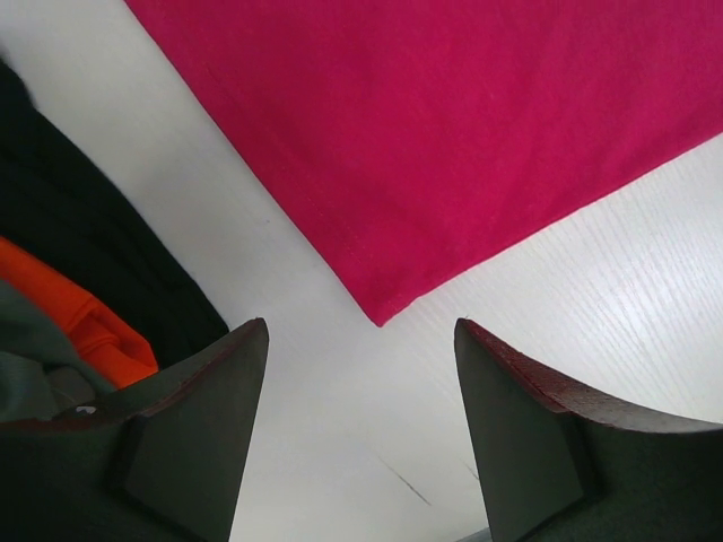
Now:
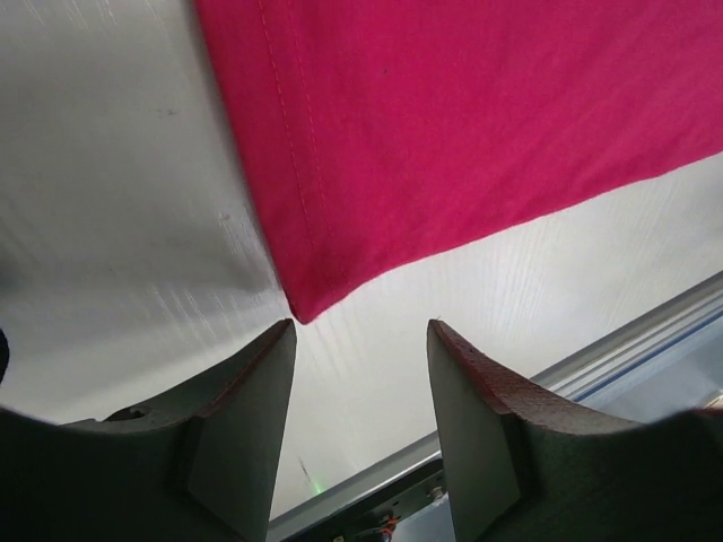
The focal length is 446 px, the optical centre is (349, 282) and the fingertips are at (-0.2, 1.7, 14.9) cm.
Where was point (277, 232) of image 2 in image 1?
[337, 267]
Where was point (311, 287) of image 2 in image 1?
[375, 300]
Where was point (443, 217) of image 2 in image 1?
[465, 233]
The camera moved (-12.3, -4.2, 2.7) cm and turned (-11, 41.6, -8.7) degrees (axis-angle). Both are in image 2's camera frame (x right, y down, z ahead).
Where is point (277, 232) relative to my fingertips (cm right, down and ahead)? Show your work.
Match in image 1: (337, 267)
Lens distortion: small
Corrected for the turn = (337, 267) rotated by (11, -41.6, 8.7) degrees = (-64, 118)
Disparity in x = -64 - 277 = -341 px
Pixels from centre = -64 - 349 = -413 px
Depth = (focal length * move right - pixels from centre * move ahead) / disparity = (446 * (-12.3) - (-413) * 2.7) / (-341) = (-5485.8 - (-1115.1)) / (-341) = -4370.7 / (-341) = 12.8 cm
Right of the camera = (x - centre x) * depth / focal length = (277 - 349) * 12.8 / 446 = -2.1 cm
Down from the camera = (y - centre y) * depth / focal length = (232 - 282) * 12.8 / 446 = -1.4 cm
Offset = (right, down, depth) - fingertips = (-2.1, -1.4, 12.8) - (-0.2, 1.7, 14.9) = (-1.9, -3.1, -2.1) cm
If I closed now, would that point be between the fingertips? no
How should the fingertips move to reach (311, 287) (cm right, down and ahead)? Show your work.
Match in image 1: (375, 300)
Lens distortion: small
Corrected for the turn = (375, 300) rotated by (11, -41.6, 8.7) degrees = (-1, 177)
Disparity in x = -1 - 311 = -312 px
Pixels from centre = -1 - 349 = -350 px
Depth = (focal length * move right - pixels from centre * move ahead) / disparity = (446 * (-12.3) - (-350) * 2.7) / (-312) = (-5485.8 - (-945)) / (-312) = -4540.8 / (-312) = 14.6 cm
Right of the camera = (x - centre x) * depth / focal length = (311 - 349) * 14.6 / 446 = -1.2 cm
Down from the camera = (y - centre y) * depth / focal length = (287 - 282) * 14.6 / 446 = 0.2 cm
Offset = (right, down, depth) - fingertips = (-1.2, 0.2, 14.6) - (-0.2, 1.7, 14.9) = (-1.0, -1.5, -0.3) cm
If I closed now, would that point be between the fingertips? maybe
